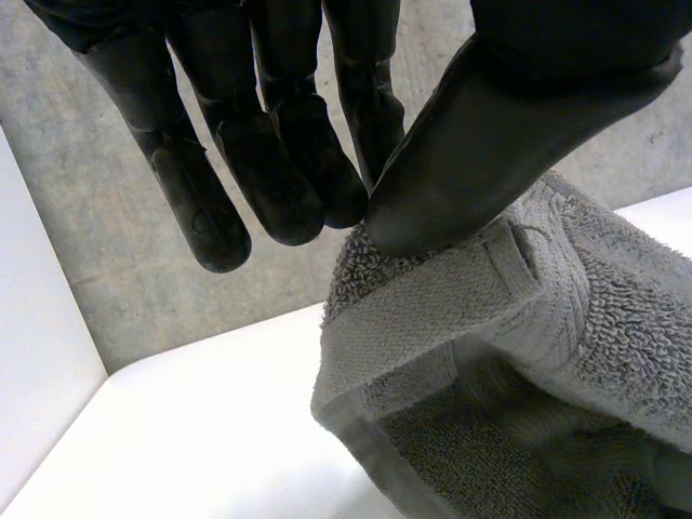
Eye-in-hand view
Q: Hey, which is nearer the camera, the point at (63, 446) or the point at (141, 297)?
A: The point at (63, 446).
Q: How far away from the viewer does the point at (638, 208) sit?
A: 73.0 cm.
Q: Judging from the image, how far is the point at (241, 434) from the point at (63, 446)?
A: 21.6 cm.
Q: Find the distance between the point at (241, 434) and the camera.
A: 40.3 cm.
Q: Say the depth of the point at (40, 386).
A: 47.3 cm.
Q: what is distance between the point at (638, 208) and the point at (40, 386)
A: 91.9 cm.
